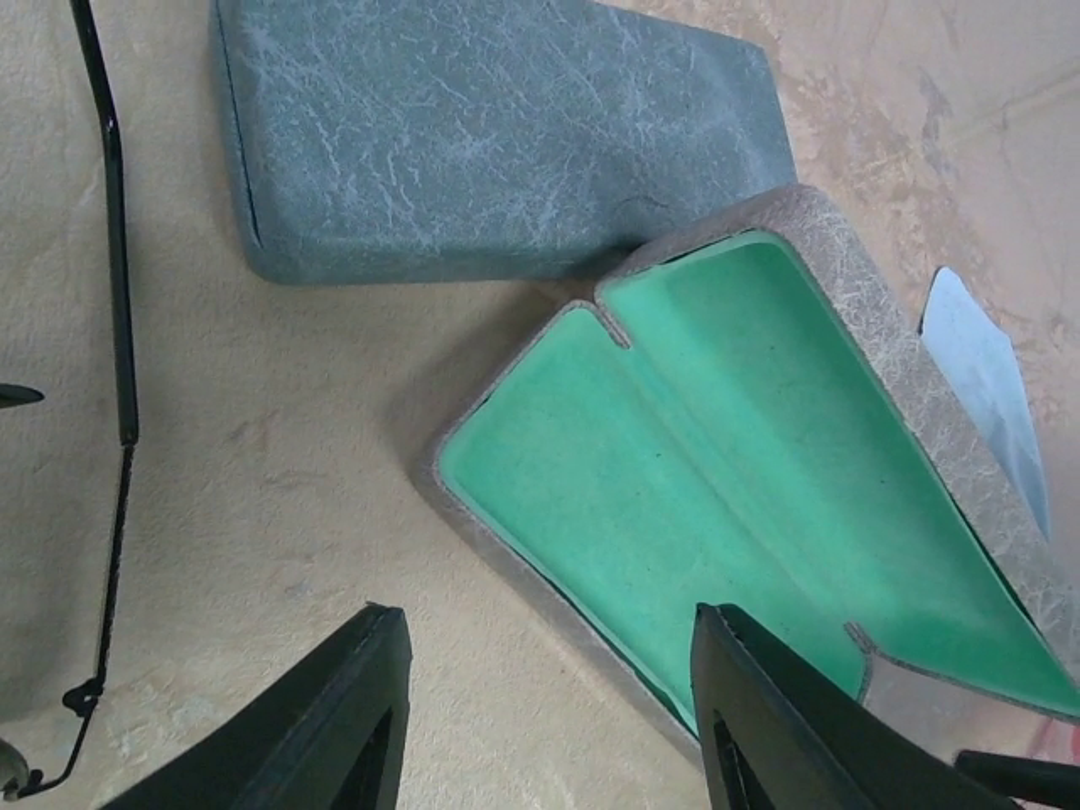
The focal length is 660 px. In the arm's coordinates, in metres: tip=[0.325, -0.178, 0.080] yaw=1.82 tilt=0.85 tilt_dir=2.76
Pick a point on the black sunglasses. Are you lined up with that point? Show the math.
Black sunglasses: at (122, 338)
Where the gripper would land if lowered straight down: (387, 608)
Offset right in the image ~ -0.058 m
Offset up in the image ~ 0.054 m
Image right, in the arm's axes = (cos(yaw), sin(yaw)) = (cos(1.82), sin(1.82)) = (-0.247, 0.969)
Image up, in the arm's axes = (-sin(yaw), cos(yaw)) = (-0.969, -0.247)
Move = offset right * image right + offset up * image up = -0.058 * (-0.247, 0.969) + 0.054 * (-0.969, -0.247) = (-0.038, -0.070) m
Target = tip + move = (0.325, -0.178) + (-0.038, -0.070) = (0.287, -0.248) m
Distance to move = sqrt((-0.038)**2 + (-0.070)**2) = 0.080 m
Lined up (within 0.02 m)? 0.080 >= 0.02, so no
